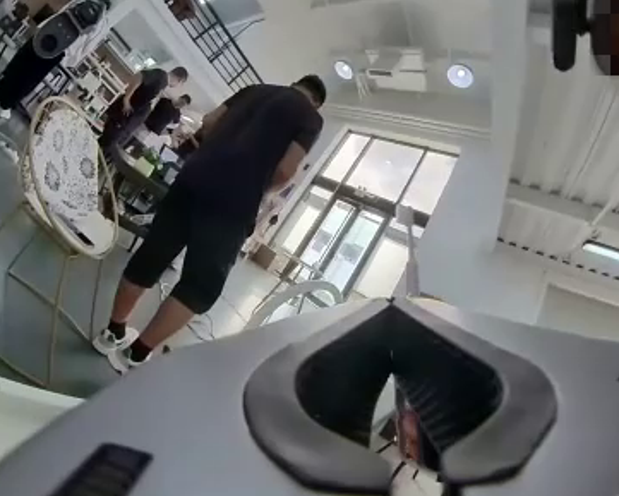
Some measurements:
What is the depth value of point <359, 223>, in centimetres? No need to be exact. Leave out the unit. 591
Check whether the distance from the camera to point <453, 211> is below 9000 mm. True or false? True.
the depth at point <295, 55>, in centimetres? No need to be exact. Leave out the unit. 586
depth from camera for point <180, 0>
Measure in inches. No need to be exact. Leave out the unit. 154
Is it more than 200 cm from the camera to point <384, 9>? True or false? True.
